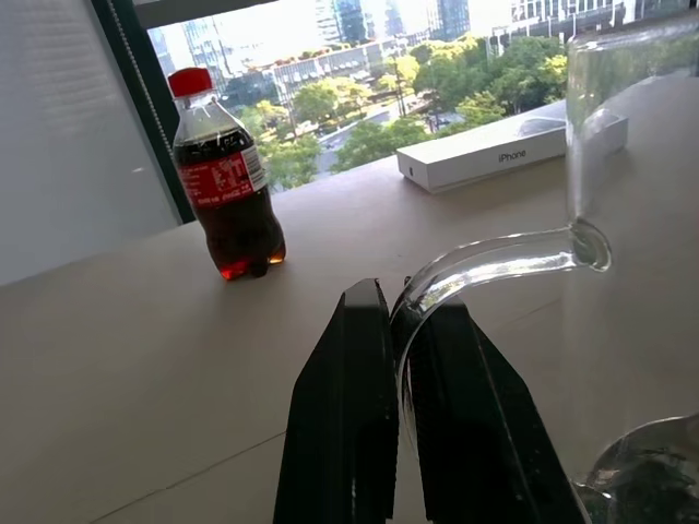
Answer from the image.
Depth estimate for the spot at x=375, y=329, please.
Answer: About 7.2 cm.
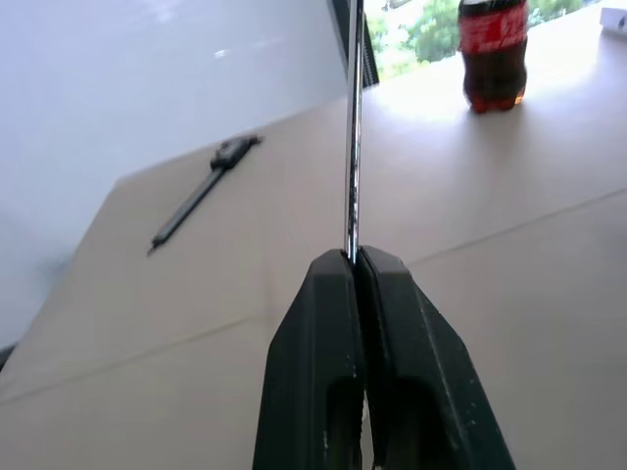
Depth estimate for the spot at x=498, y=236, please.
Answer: About 23.4 cm.
